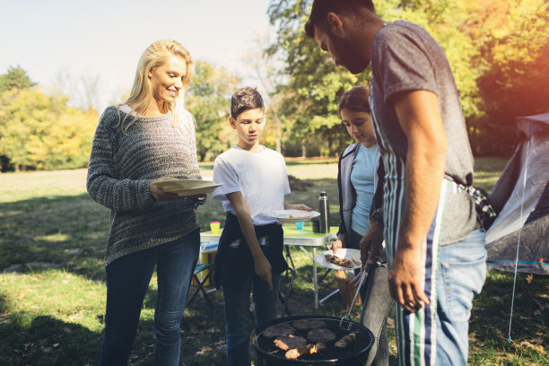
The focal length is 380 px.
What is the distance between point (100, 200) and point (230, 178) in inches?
29.6

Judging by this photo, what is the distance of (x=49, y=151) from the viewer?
32812mm

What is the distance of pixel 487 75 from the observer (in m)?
25.1

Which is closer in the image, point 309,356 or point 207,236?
point 309,356

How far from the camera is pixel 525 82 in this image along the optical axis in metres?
19.6

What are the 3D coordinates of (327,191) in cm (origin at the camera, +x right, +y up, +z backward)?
(186, -30, -1312)

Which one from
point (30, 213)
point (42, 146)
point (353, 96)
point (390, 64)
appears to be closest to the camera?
point (390, 64)

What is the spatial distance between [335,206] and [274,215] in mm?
7591

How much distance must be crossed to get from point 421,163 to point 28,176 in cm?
3127

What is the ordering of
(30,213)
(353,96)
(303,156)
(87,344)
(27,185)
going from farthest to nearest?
1. (303,156)
2. (27,185)
3. (30,213)
4. (87,344)
5. (353,96)

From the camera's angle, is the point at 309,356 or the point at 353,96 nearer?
the point at 309,356

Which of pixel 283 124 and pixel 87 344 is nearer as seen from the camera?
pixel 87 344

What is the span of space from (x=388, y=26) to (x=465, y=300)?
0.90m

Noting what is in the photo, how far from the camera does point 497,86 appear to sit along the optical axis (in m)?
25.0

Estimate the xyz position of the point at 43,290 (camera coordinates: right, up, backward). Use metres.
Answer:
(-3.06, -1.42, -5.00)

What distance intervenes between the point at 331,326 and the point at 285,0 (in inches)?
855

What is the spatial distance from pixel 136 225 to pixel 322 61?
820 inches

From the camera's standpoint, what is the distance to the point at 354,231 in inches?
114

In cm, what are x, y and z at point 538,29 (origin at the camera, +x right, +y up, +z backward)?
(746, 434, -1066)

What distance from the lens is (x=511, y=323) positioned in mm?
3711

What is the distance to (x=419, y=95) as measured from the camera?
1.11 m

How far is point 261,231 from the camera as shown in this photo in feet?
8.06

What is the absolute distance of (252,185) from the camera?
8.00 ft
